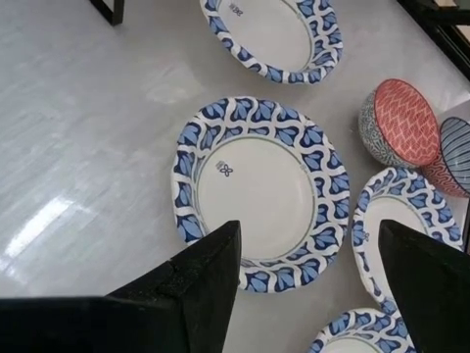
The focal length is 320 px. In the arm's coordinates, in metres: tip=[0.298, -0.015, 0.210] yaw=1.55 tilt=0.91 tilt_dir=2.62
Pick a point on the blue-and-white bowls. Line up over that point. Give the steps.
Blue-and-white bowls: at (258, 186)
Spot straight below the gripper: (166, 285)
Gap right in the image ≈ 0.077 m
Gap up in the image ≈ 0.103 m
Image right, in the arm's axes = (cos(yaw), sin(yaw)) = (cos(1.55), sin(1.55)) = (0.021, 1.000)
Image up, in the arm's axes = (-sin(yaw), cos(yaw)) = (-1.000, 0.021)
Move = gap right · image right + gap up · image up = 0.077 · (0.021, 1.000) + 0.103 · (-1.000, 0.021) = (-0.101, 0.079) m
Target = tip + move = (0.298, -0.015) + (-0.101, 0.079) = (0.197, 0.064) m
Distance to move = √((-0.101)² + 0.079²) = 0.128 m
Lined up already (within 0.02 m)? 0.128 ≥ 0.02, so no
